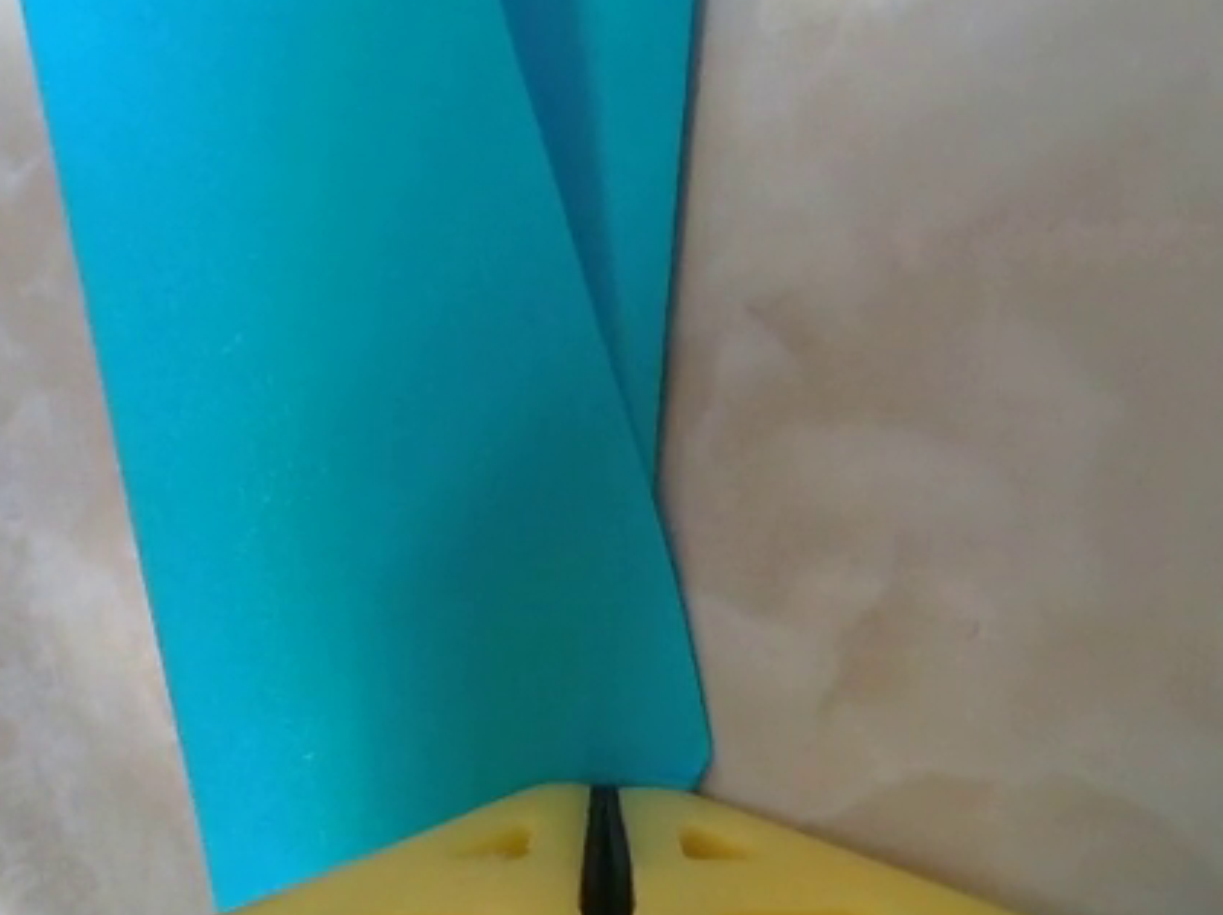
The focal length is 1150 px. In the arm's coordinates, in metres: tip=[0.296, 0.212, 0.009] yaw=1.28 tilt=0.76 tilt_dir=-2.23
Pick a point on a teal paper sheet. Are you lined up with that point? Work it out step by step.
Teal paper sheet: pixel (405, 541)
Spot straight below the gripper: (625, 832)
Error right in the picture ≈ -0.008 m
Error up in the picture ≈ 0.027 m
Picture right, in the arm's axes = (cos(yaw), sin(yaw)) = (cos(1.28), sin(1.28)) = (0.287, 0.958)
Picture up, in the arm's axes = (-sin(yaw), cos(yaw)) = (-0.958, 0.287)
Move = error right × picture right + error up × picture up = -0.008 × (0.287, 0.958) + 0.027 × (-0.958, 0.287) = (-0.028, 0.000) m
Goal = tip + move = (0.296, 0.212) + (-0.028, 0.000) = (0.268, 0.212) m
Length of the move = √((-0.028)² + 0.000²) = 0.028 m
Lined up (within 0.02 m)? 0.028 ≥ 0.02, so no
